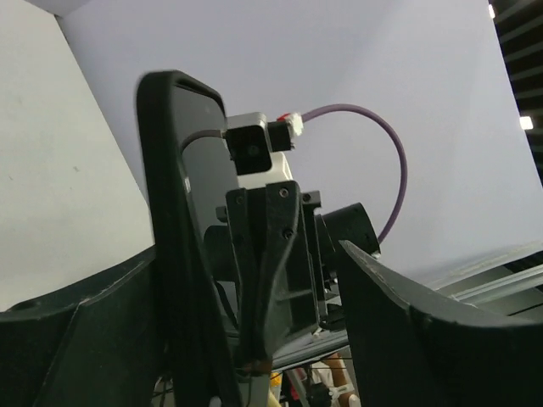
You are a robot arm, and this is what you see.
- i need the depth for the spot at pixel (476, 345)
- 0.047 metres.
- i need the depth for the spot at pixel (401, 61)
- 0.780 metres.
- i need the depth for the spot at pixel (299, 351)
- 0.862 metres.
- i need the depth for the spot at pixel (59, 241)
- 0.536 metres.
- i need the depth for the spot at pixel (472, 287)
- 0.861 metres.
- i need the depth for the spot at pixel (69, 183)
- 0.605 metres.
